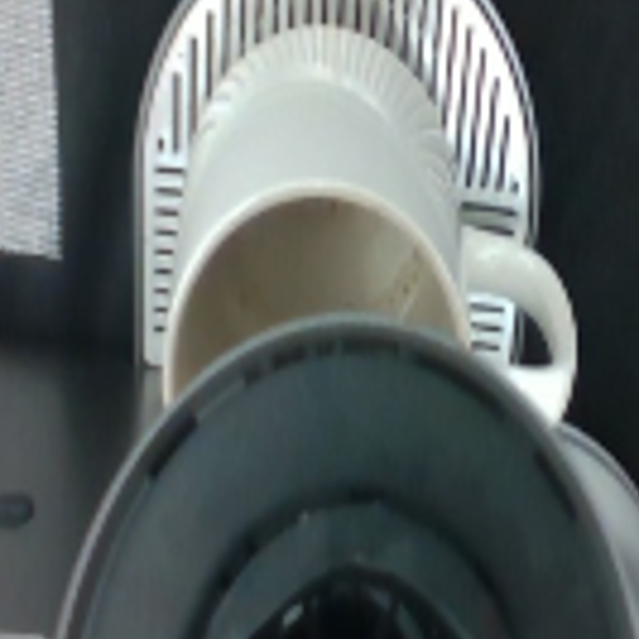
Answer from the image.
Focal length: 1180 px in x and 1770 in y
So how far away from us is point [554, 228] in this picture? Report lengths in m. Round it. Reply in plain English.
The range from the camera to point [554, 228] is 0.46 m.
For this image, is the camera closer to point [454, 506] or not, when compared with point [333, 88]?
Yes.
Where along the depth axis is point [165, 151], counting from the camera? Report lengths in m. Round it. Reply in plain English.
Point [165, 151] has a depth from the camera of 0.43 m.
Depth to point [449, 64], please. Report lengths in m. Round it. Reply in plain English.
The range from the camera to point [449, 64] is 0.42 m.
From point [598, 208], how far is point [165, 151]? Report lengths in m. Round it. Reply in plain English.
The estimated distance from point [165, 151] to point [598, 208] is 0.17 m.
